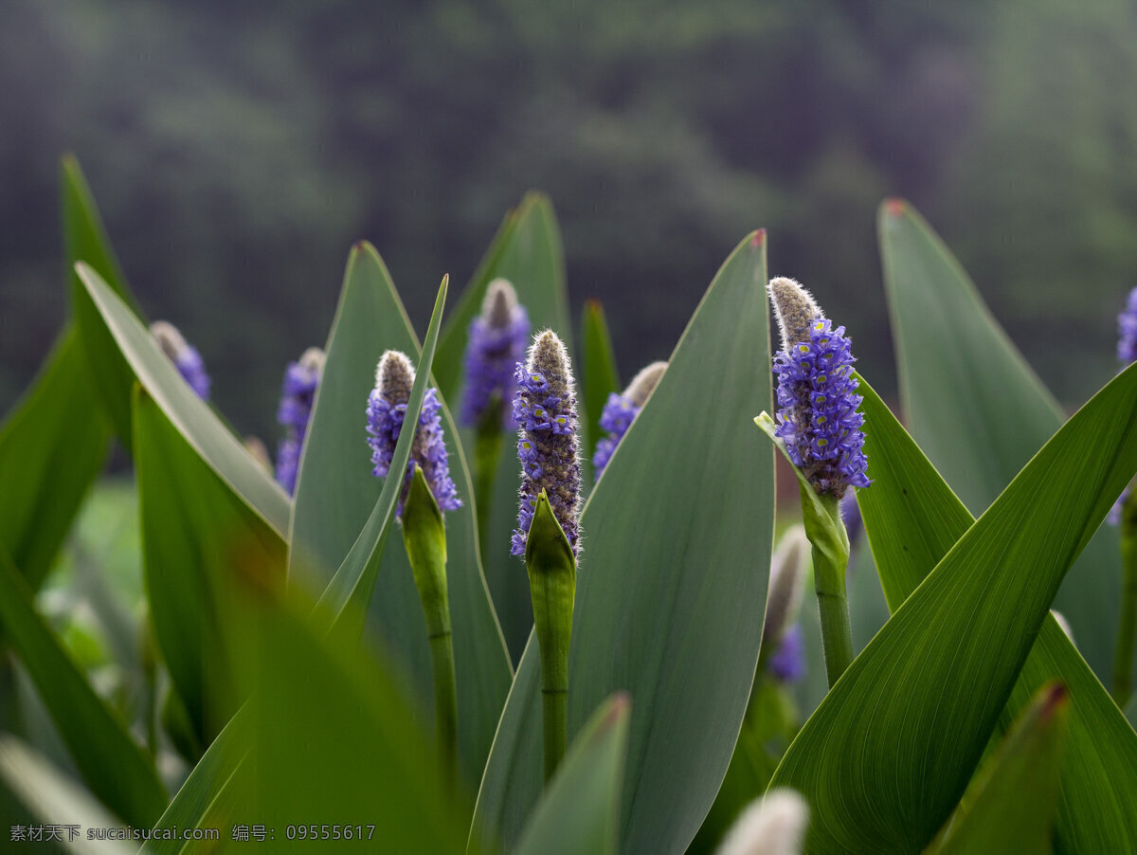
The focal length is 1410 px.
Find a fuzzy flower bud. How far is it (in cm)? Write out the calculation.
Pixel: (547, 439)
Edge pixels: (545, 332), (576, 554)
Span in the image = sqrt((576 - 545)**2 + (554 - 332)**2) = 224 px
Physical span ~ 7.6 cm
Distance = focal length * physical span / span in the image = 1410 * 7.6 / 224 = 47.8 cm
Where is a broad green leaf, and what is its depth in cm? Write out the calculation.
Pixel: (358, 494)
Edge pixels: (349, 257), (477, 775)
Span in the image = sqrt((477 - 349)**2 + (775 - 257)**2) = 534 px
Physical span ~ 23.3 cm
Distance = focal length * physical span / span in the image = 1410 * 23.3 / 534 = 61.5 cm
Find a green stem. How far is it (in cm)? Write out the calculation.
Pixel: (434, 610)
Edge pixels: (416, 465), (455, 781)
Span in the image = sqrt((455 - 416)**2 + (781 - 465)**2) = 318 px
Physical span ~ 11.3 cm
Distance = focal length * physical span / span in the image = 1410 * 11.3 / 318 = 50.1 cm
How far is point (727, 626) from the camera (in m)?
0.52
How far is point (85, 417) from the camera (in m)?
0.84
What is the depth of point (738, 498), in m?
0.53
